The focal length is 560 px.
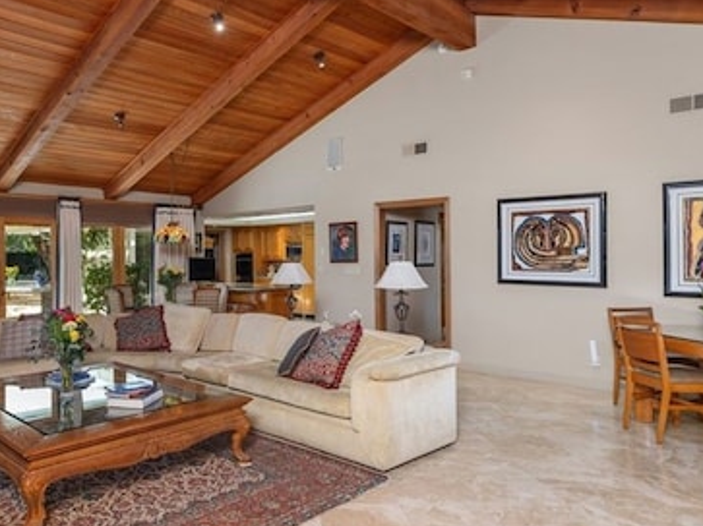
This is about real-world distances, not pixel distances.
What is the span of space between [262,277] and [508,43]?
686cm

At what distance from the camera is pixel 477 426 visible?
459 centimetres

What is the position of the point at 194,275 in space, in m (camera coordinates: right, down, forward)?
(-2.57, 0.20, 8.70)

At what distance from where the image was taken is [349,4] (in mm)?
5804

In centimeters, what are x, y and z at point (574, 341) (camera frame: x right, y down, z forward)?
(212, 77, 609)

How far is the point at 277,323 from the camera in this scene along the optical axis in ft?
16.5

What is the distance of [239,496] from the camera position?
117 inches

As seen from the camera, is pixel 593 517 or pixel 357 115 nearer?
pixel 593 517

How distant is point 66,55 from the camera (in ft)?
16.4

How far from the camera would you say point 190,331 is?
5.38m

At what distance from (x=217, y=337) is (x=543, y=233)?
3.50 meters

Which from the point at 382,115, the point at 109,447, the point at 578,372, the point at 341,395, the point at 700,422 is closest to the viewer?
the point at 109,447

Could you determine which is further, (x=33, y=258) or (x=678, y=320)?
(x=33, y=258)

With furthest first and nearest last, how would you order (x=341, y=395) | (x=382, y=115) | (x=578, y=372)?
1. (x=382, y=115)
2. (x=578, y=372)
3. (x=341, y=395)

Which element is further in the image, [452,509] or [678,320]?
[678,320]

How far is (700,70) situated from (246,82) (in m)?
4.18

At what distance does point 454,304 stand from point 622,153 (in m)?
2.25

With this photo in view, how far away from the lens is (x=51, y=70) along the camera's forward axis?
514cm

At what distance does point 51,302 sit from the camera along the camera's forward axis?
7.46 meters

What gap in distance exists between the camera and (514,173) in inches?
251

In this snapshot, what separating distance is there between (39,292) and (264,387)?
5.18 metres

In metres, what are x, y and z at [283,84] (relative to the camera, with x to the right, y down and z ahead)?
(-0.90, -2.28, 7.02)

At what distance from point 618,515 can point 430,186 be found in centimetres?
437
